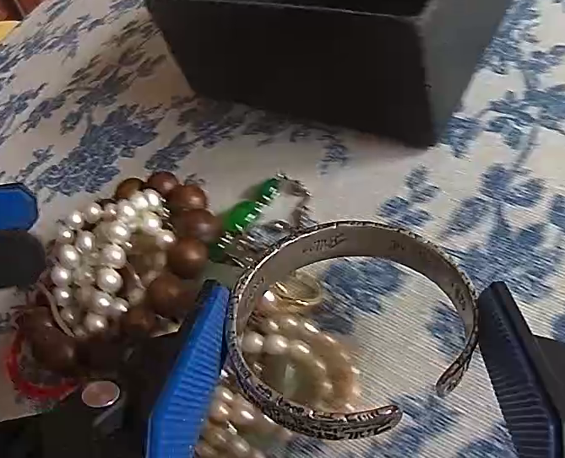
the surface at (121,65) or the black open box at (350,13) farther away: The surface at (121,65)
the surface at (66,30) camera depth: 35.5 cm
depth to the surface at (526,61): 19.2 cm
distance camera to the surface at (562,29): 19.6 cm
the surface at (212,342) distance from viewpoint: 10.7 cm
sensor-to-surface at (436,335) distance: 14.4 cm
